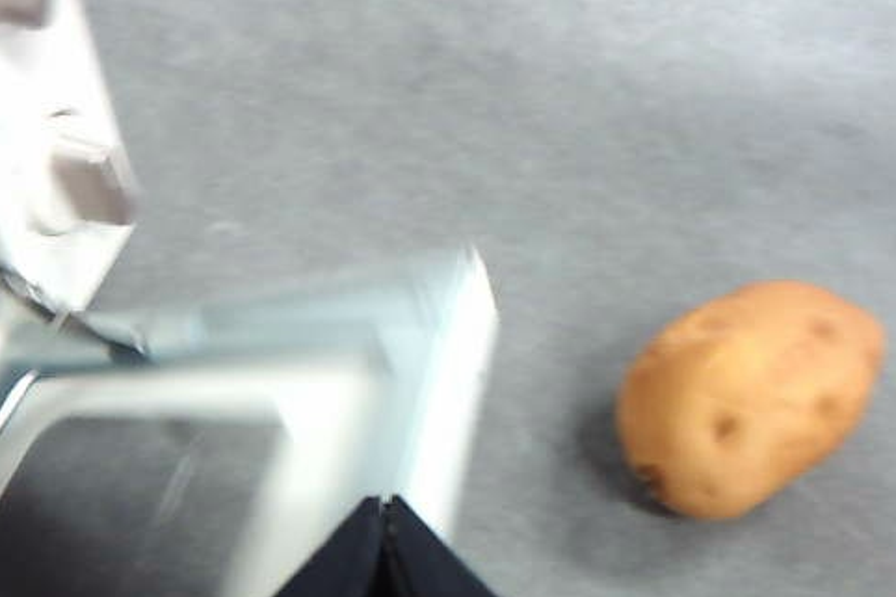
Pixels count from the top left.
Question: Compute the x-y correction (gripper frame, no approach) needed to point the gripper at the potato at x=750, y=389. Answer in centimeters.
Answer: 10.8 centimeters right, 2.6 centimeters down

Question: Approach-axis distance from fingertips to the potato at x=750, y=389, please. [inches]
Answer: 5.0 inches

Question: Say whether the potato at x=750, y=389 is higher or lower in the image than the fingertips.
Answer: higher

